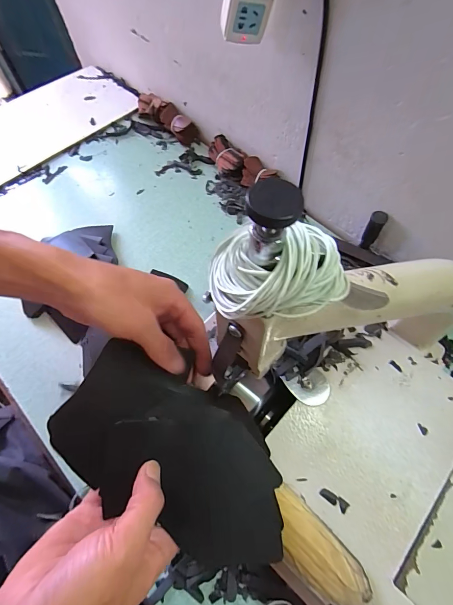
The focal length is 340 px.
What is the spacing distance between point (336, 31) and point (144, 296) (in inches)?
15.84

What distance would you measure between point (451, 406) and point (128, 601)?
0.988 ft

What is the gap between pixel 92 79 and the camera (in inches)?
32.58

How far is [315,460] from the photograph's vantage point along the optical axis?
0.288 m

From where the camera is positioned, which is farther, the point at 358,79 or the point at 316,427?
the point at 358,79

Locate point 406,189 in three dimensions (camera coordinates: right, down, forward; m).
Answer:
(0.243, -0.152, 0.455)

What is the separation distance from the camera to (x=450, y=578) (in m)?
0.251

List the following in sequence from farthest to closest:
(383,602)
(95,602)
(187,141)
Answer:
1. (187,141)
2. (383,602)
3. (95,602)

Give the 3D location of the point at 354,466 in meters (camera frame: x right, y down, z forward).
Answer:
(0.109, 0.139, 0.285)

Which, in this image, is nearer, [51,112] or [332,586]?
[332,586]

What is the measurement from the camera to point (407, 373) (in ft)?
1.069

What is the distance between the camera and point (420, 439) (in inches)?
11.69

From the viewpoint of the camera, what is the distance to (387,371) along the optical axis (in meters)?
0.326

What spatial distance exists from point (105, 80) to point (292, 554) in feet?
3.235

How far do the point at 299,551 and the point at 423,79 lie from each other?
481mm

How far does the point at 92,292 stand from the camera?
25.2cm

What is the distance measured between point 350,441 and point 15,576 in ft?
0.852

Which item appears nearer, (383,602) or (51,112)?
(383,602)

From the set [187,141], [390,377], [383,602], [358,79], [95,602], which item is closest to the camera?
[95,602]

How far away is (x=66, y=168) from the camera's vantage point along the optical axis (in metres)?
0.682

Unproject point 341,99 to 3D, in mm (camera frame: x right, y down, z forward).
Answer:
(155, -274, 455)

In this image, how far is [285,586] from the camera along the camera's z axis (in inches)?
14.08

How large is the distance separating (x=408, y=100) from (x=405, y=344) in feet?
0.942
